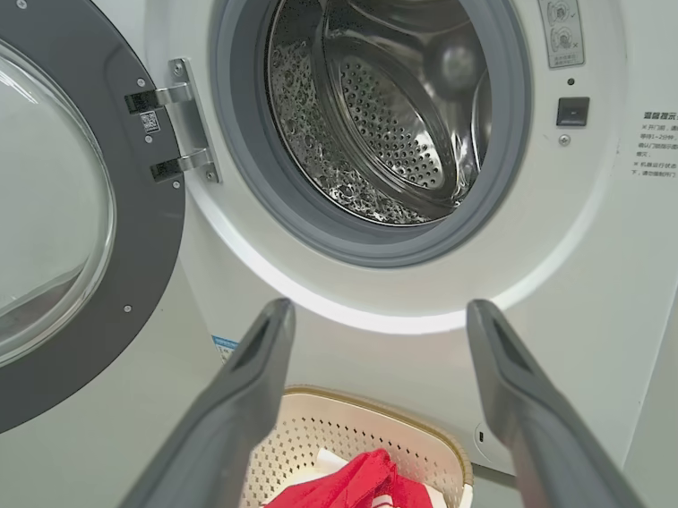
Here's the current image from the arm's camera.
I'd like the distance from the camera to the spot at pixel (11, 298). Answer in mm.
372 mm
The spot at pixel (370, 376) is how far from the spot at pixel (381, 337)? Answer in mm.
72 mm
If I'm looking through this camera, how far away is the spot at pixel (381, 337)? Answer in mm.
499 mm
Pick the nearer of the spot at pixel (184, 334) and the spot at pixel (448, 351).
the spot at pixel (448, 351)
